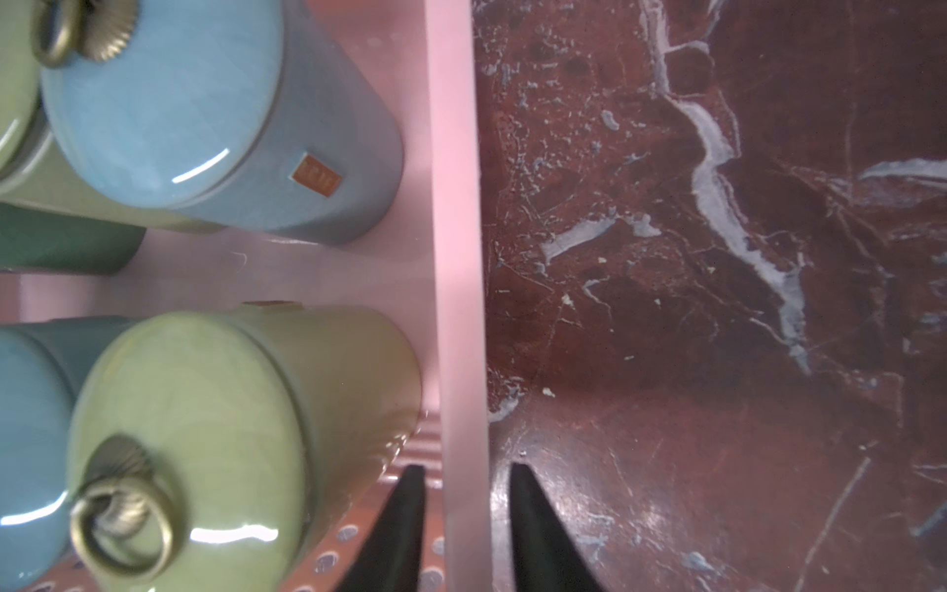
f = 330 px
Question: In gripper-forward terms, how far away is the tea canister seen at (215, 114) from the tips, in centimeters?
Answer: ~3.0 centimeters

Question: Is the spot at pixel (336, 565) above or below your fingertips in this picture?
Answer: below

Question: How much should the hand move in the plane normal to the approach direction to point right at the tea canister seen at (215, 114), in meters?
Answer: 0.064 meters left, 0.088 meters up

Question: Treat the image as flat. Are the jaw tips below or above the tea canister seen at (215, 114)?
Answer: below

